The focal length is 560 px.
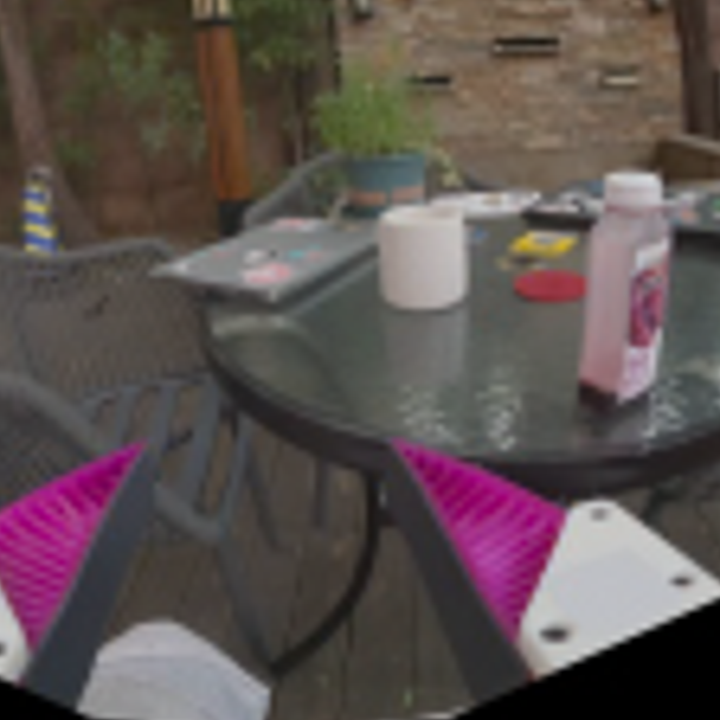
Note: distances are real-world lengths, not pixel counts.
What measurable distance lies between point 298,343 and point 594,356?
0.273 meters

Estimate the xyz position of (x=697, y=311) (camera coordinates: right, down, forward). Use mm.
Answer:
(350, -27, 501)

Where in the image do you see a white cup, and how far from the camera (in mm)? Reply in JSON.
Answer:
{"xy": [427, 260], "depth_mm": 565}

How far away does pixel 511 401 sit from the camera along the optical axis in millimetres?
416

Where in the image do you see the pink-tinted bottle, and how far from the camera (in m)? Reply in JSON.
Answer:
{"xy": [626, 292], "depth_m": 0.362}

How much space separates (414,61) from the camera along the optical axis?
3.210 meters

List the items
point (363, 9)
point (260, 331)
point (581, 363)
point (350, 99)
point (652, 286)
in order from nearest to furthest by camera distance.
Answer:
point (652, 286) → point (581, 363) → point (260, 331) → point (350, 99) → point (363, 9)

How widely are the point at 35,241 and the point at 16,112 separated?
83.0 cm

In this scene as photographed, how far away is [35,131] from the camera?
2795 mm

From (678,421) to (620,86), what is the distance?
382.9 cm

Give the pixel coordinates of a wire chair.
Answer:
[16, 350]

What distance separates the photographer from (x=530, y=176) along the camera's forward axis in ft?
11.680

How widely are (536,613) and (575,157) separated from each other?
397.2 centimetres

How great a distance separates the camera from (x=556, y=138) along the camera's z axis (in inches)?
135.95

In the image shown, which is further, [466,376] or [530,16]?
[530,16]

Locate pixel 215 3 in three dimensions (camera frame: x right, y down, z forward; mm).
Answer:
(-680, -1731, 2284)

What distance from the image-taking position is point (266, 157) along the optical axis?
3226 mm

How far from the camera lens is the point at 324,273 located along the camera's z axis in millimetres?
679

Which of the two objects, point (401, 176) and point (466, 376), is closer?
point (466, 376)

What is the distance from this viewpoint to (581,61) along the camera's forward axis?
3204mm

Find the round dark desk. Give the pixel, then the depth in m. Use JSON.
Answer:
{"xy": [517, 382], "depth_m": 0.442}
